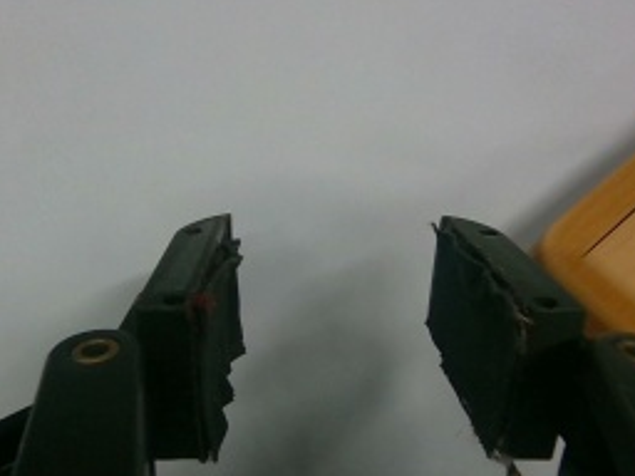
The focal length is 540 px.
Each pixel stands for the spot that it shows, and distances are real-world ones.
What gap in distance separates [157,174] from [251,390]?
66mm

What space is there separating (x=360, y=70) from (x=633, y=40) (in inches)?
3.72

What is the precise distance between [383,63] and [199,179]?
0.237ft

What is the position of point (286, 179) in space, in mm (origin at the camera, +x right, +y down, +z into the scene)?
(-9, -16, 148)

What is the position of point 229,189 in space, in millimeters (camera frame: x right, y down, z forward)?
(-24, -13, 145)

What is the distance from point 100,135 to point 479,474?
0.430 ft

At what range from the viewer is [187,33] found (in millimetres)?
177

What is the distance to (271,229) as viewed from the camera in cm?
14.0

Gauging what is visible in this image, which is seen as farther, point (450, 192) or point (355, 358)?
point (450, 192)

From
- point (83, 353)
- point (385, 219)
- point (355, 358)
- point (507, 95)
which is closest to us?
point (83, 353)

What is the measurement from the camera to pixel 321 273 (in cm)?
13.4

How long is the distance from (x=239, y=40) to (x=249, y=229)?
2.90 inches

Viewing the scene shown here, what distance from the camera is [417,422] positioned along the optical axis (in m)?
0.12

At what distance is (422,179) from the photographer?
15.1 cm

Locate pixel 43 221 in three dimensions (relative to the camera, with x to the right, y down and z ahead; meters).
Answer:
(-0.072, -0.004, 0.137)

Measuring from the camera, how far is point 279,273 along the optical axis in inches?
5.23

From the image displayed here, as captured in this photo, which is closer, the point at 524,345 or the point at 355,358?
the point at 524,345

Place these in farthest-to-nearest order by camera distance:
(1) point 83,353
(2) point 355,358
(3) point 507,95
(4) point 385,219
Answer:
(3) point 507,95
(4) point 385,219
(2) point 355,358
(1) point 83,353

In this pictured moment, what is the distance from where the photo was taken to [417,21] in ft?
0.61

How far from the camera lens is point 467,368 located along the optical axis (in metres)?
0.09

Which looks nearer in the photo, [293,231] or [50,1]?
[293,231]

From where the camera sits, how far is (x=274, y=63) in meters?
0.17

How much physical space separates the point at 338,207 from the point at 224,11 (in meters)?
0.09
